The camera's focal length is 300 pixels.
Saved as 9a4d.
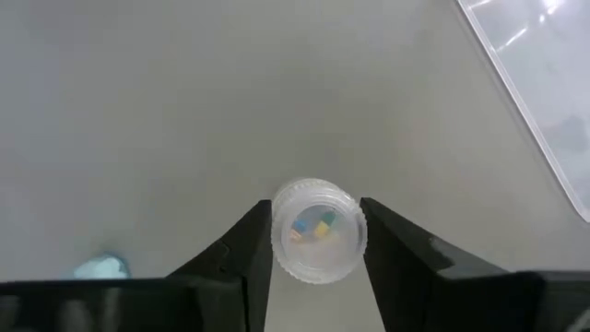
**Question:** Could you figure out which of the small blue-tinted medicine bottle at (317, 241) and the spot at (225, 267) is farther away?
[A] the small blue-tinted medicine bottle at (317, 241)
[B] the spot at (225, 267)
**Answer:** [A] the small blue-tinted medicine bottle at (317, 241)

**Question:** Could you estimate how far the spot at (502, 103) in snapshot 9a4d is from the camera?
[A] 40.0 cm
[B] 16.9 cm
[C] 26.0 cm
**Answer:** [B] 16.9 cm

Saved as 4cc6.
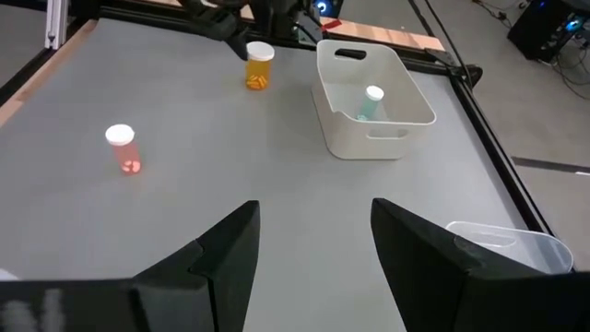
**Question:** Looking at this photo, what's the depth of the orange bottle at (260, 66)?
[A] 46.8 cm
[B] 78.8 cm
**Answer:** [A] 46.8 cm

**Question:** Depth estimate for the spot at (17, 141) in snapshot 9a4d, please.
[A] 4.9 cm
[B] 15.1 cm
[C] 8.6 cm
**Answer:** [B] 15.1 cm

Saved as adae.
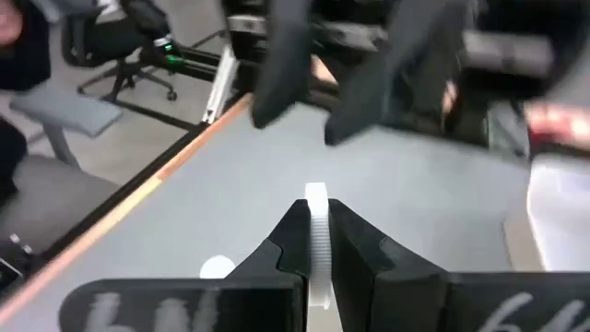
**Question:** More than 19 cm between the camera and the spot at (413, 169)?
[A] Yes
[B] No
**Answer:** [A] Yes

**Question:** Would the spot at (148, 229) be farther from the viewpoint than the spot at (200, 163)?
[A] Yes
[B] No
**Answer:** [B] No

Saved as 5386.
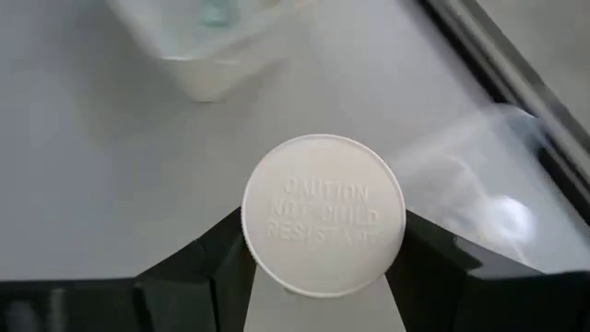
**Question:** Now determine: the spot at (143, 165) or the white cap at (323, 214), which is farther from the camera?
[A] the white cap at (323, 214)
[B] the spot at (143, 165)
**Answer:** [B] the spot at (143, 165)

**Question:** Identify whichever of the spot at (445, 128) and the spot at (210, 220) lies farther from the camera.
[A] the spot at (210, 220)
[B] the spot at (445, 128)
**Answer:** [B] the spot at (445, 128)

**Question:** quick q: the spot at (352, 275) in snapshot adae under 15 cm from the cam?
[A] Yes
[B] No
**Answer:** [A] Yes

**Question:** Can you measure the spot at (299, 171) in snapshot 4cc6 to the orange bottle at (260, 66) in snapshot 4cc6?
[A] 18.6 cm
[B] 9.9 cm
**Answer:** [A] 18.6 cm

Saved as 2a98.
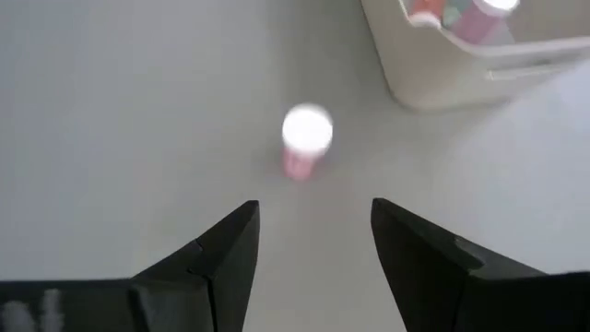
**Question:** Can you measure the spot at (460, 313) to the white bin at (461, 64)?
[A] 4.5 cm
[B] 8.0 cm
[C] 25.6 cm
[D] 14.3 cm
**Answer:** [D] 14.3 cm

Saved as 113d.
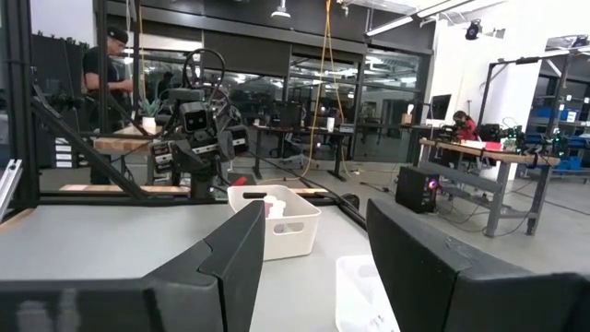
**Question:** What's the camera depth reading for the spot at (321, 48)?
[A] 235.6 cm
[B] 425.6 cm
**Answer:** [B] 425.6 cm

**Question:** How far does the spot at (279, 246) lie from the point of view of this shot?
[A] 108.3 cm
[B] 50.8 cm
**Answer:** [B] 50.8 cm

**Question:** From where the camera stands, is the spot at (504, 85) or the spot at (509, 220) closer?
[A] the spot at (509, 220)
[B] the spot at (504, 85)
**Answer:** [A] the spot at (509, 220)

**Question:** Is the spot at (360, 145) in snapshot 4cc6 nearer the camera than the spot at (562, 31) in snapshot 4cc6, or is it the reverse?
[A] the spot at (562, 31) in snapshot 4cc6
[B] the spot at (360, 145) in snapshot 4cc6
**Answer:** [B] the spot at (360, 145) in snapshot 4cc6

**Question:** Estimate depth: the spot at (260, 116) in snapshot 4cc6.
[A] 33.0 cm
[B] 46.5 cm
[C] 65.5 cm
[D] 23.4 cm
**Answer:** [B] 46.5 cm

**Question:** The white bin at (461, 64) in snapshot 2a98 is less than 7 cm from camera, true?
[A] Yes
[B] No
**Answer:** [B] No

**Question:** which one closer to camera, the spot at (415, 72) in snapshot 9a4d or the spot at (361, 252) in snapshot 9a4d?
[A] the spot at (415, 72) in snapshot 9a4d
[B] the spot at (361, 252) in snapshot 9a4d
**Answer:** [B] the spot at (361, 252) in snapshot 9a4d

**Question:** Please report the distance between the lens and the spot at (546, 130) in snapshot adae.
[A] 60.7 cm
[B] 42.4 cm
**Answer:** [B] 42.4 cm

